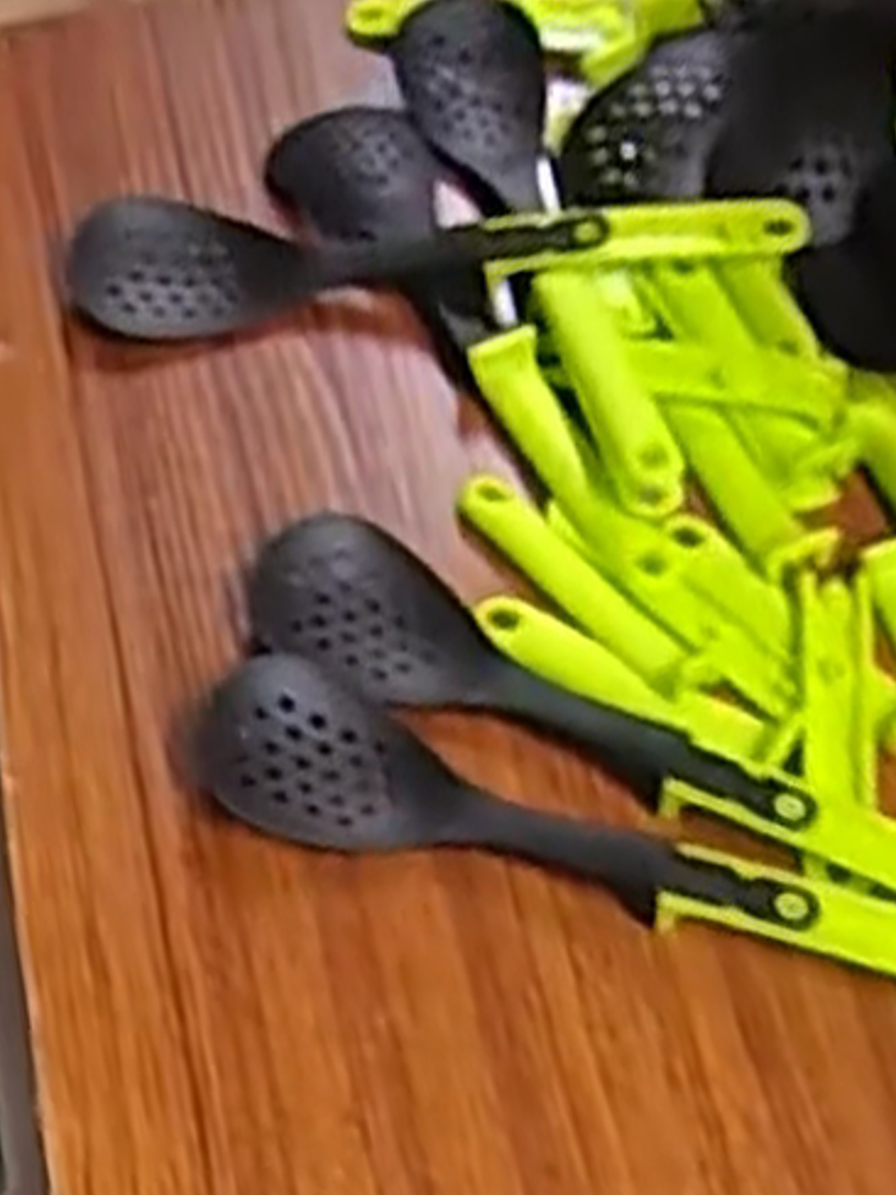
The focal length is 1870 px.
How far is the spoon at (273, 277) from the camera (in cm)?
46.7
